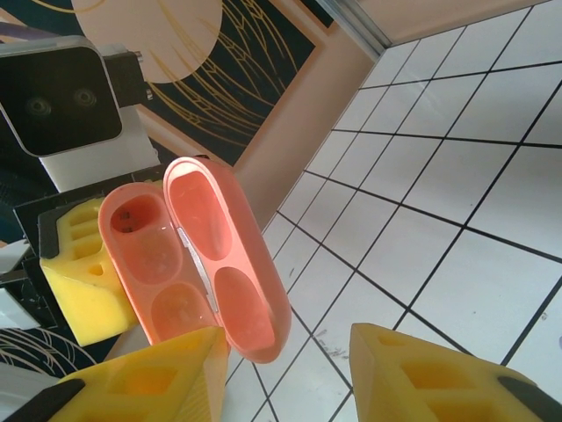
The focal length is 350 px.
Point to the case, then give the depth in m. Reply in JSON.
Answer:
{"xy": [145, 258], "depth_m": 0.101}

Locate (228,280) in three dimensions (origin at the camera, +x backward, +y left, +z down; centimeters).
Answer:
(-9.5, 1.4, 1.8)

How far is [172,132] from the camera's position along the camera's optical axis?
2.226ft

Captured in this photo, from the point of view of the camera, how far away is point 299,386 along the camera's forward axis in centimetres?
41.1

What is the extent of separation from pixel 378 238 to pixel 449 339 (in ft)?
0.523

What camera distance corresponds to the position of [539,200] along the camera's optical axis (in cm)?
30.0

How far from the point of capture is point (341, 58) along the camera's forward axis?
0.749m

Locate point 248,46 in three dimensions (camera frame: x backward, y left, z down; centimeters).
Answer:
(-68.4, 6.3, -33.3)

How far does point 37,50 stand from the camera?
0.133 meters

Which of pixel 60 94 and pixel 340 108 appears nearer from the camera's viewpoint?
pixel 60 94

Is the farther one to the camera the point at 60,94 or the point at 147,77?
the point at 147,77

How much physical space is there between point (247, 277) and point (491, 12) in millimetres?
595

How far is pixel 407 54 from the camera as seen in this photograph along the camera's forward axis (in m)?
0.621

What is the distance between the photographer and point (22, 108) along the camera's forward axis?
137 mm

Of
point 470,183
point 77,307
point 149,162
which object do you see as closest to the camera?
point 77,307

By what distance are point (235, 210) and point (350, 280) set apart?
1.226 ft

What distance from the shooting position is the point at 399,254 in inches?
15.61

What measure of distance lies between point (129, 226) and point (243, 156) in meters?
0.644
